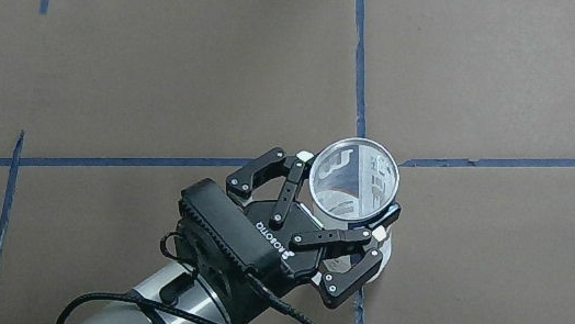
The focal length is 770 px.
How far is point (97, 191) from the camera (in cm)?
88.6
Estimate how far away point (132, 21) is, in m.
0.964
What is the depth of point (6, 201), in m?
0.872
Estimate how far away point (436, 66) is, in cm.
94.3
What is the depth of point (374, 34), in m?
0.964
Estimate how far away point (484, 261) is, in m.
0.854
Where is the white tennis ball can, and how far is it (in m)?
(353, 178), 0.745 m
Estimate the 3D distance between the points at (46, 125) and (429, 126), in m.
0.452
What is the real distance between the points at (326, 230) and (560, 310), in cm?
32.2
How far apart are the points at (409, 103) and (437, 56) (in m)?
0.074
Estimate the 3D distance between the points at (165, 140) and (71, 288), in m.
0.201
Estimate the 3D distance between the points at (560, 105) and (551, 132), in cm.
4.0
